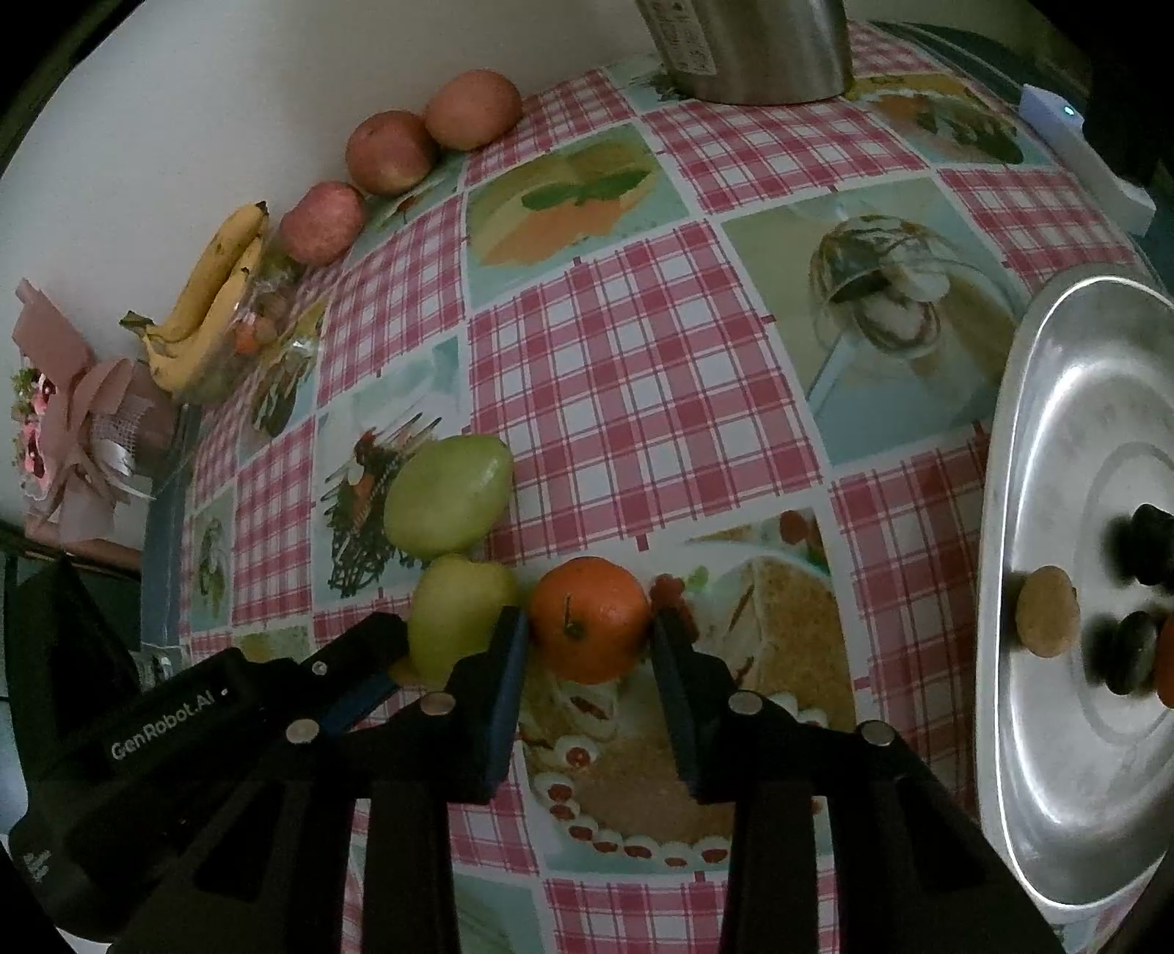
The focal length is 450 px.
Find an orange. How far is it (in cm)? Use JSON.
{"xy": [588, 607], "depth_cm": 11.0}
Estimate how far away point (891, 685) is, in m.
0.104
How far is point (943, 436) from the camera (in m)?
0.111
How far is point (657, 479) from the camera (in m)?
0.149
